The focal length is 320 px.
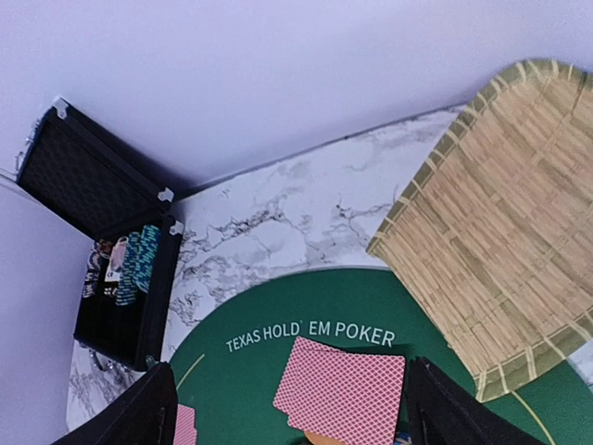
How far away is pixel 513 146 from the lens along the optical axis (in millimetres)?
173

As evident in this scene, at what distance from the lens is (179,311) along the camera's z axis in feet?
1.189

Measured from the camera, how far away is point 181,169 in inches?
16.42

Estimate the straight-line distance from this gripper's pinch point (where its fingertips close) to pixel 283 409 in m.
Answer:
0.164

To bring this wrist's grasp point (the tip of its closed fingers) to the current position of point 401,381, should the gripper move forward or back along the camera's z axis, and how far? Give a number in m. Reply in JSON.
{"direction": "forward", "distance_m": 0.086}

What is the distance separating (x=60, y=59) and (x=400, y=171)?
0.341 m

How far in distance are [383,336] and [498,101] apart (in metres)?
0.184

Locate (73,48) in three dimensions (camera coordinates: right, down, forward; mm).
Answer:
(-202, -161, 222)

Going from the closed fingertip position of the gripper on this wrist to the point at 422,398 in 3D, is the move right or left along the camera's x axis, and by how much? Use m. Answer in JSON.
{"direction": "right", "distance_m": 0.039}

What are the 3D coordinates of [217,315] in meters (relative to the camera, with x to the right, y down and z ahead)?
(-0.074, 0.099, 0.316)

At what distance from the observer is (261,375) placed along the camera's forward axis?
25.3cm

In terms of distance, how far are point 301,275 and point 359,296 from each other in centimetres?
5.9

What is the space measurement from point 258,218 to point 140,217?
0.688ft

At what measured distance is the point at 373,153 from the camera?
27.5cm

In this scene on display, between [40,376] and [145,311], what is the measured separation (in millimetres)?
488

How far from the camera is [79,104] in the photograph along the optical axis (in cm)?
30.0

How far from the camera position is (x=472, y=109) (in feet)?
0.626

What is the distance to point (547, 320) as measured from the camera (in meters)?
0.128

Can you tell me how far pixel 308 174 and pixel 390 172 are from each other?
0.289 feet

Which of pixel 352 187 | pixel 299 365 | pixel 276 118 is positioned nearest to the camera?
pixel 299 365

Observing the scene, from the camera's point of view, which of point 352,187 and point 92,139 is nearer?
point 352,187

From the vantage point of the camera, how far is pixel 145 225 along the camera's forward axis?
406 millimetres

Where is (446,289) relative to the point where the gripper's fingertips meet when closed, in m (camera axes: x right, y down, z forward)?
(0.093, -0.010, 0.079)

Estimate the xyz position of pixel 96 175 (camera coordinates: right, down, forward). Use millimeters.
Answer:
(-264, -61, 381)

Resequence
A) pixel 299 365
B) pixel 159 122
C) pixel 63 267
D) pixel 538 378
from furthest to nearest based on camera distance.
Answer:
pixel 63 267
pixel 159 122
pixel 299 365
pixel 538 378

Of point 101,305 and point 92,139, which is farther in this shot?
point 101,305

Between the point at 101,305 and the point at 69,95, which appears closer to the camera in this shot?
the point at 69,95
